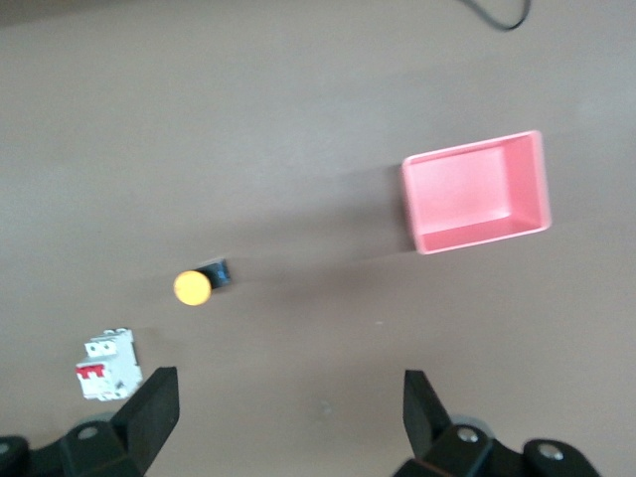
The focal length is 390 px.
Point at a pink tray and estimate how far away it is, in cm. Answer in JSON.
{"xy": [478, 193], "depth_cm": 48.2}
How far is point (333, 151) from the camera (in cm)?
47.7
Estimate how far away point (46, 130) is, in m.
0.472
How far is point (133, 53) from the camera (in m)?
0.460
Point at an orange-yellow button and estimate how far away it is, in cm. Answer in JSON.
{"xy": [193, 288], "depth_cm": 42.1}
